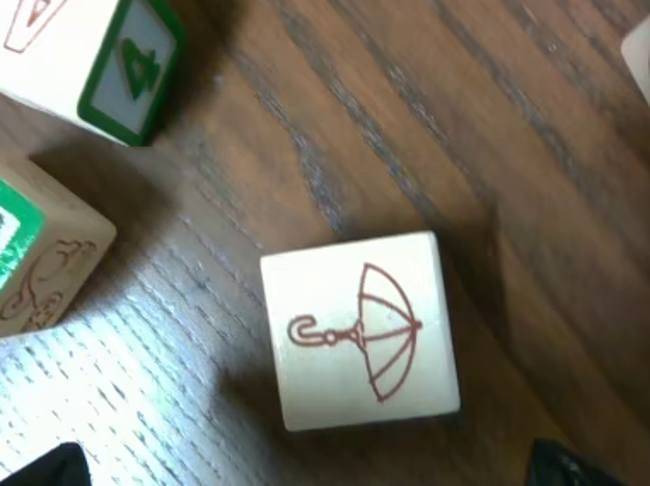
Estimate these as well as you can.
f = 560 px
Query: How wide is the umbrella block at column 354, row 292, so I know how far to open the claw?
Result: ~1.1 inches
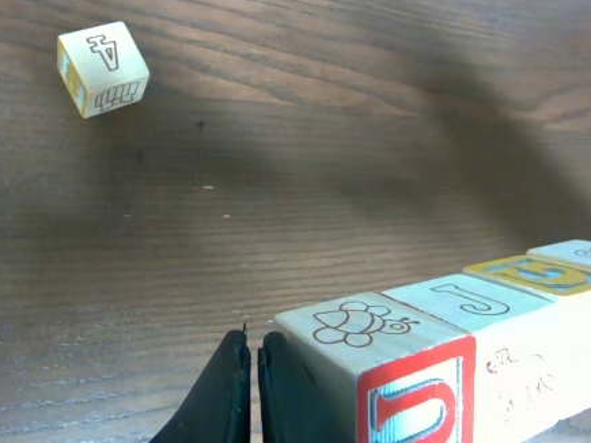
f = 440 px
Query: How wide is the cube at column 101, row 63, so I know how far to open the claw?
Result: ~1.5 inches
